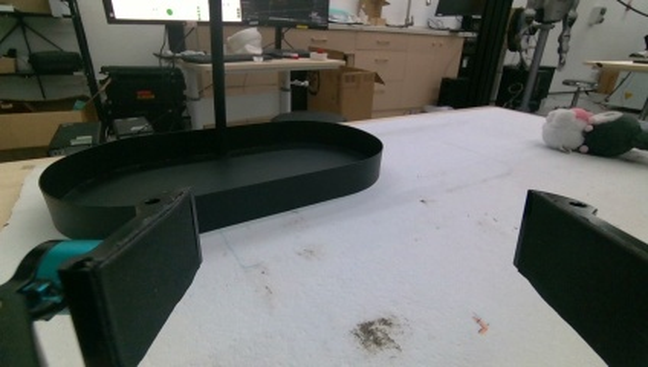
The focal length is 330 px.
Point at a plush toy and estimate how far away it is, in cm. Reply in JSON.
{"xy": [604, 133], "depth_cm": 42.0}
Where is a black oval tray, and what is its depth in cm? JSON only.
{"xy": [285, 165], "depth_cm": 35.9}
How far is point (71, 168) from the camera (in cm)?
27.8
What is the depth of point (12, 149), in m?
1.915
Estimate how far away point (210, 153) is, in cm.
36.6
